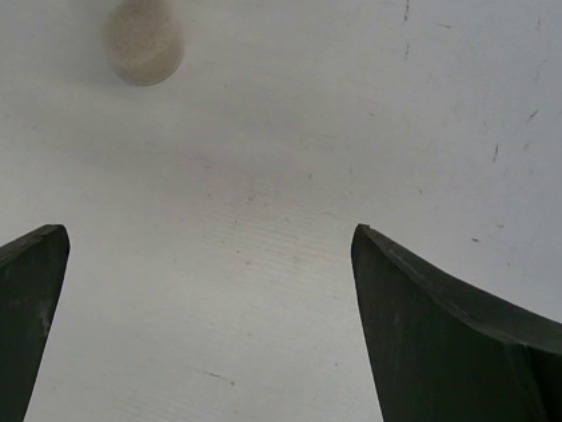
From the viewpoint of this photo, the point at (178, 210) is 388 mm away.
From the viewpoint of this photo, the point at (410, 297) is 107 mm away.
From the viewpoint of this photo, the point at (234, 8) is 421 mm away.
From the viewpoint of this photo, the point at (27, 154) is 389 mm away.
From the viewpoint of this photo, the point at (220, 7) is 420 mm away.
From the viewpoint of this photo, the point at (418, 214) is 397 mm away.
